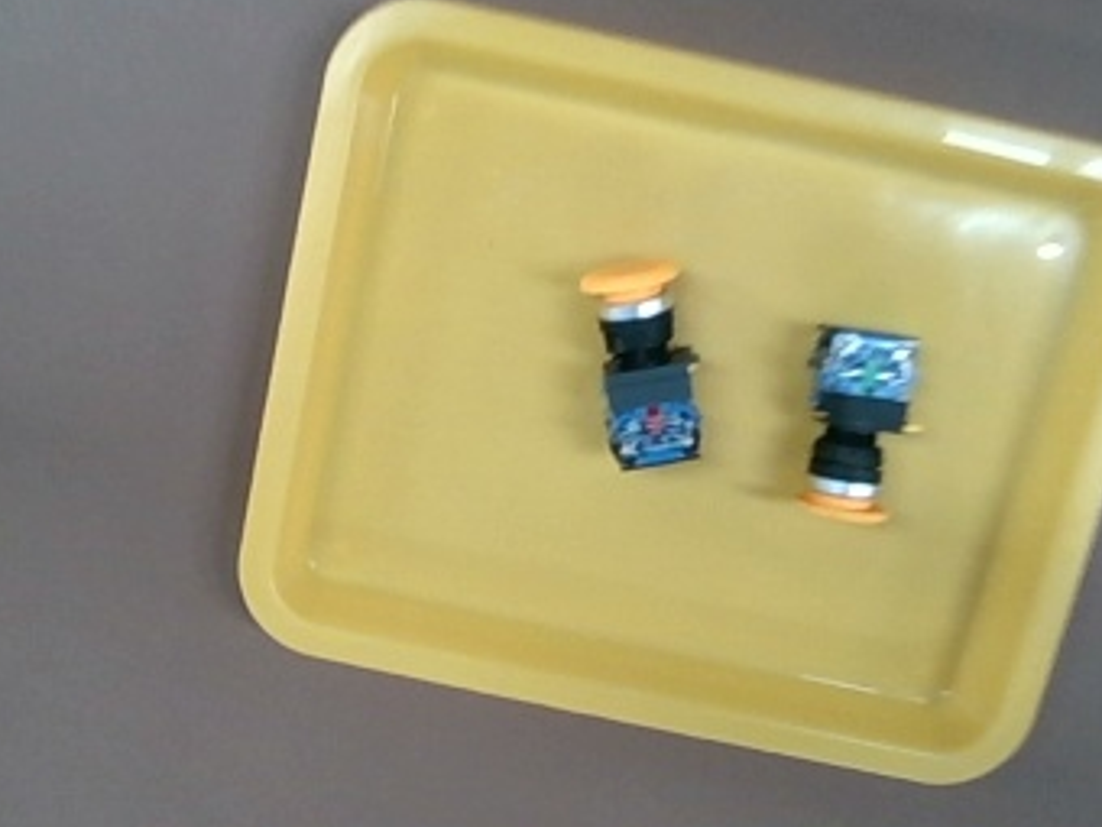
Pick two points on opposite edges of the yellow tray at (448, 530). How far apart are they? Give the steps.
True size ≈ 26.4 cm
Opposite edges: (635, 720), (773, 74)
Size in pixels = √((773 − 635)² + (720 − 74)²) = 661 px
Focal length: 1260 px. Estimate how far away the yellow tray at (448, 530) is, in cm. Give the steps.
Distance from the camera = focal length × true size / size in pixels = 1260 × 26.4 / 661 = 50.3 cm
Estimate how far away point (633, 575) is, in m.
0.54
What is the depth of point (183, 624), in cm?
54.5
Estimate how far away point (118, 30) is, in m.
0.50
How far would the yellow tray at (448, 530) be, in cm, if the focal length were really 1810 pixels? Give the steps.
Distance from the camera = focal length × true size / size in pixels = 1810 × 26.4 / 661 = 72.3 cm
